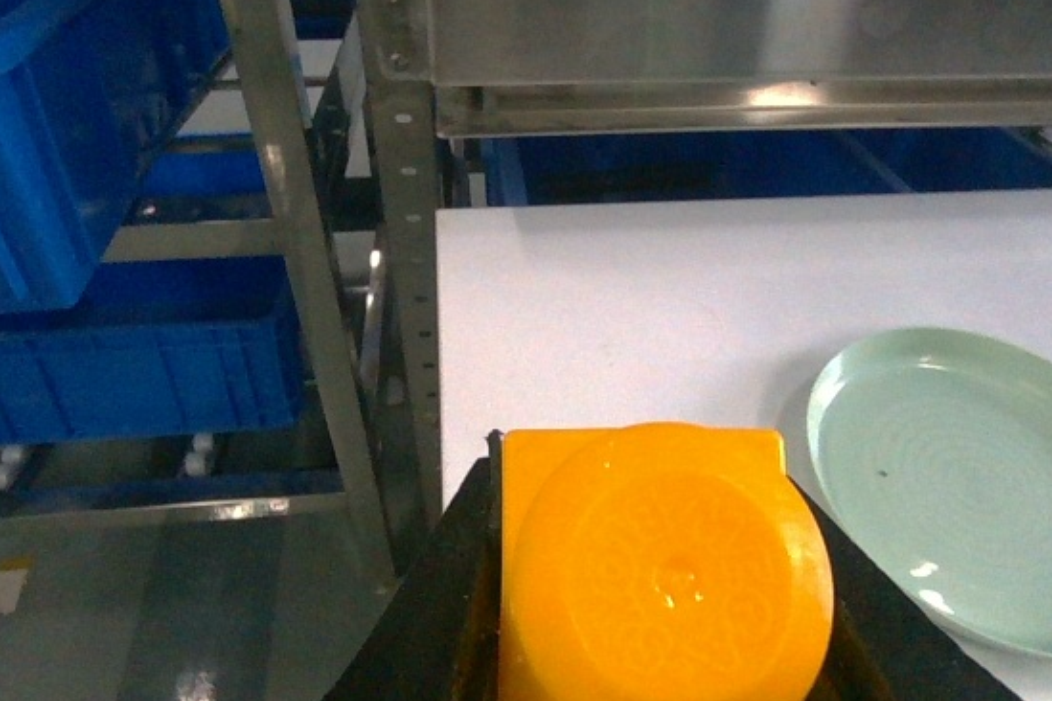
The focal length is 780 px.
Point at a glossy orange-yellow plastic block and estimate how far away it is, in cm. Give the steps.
Location: (660, 596)
Opposite edges: (501, 590), (832, 590)
Size in the image = 832 - 501 = 331 px
Actual size ≈ 3.0 cm
Depth = focal length * actual size / size in the image = 780 * 3.0 / 331 = 7.1 cm
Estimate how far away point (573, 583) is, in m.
0.066
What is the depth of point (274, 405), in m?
0.955
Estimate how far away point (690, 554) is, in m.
0.067
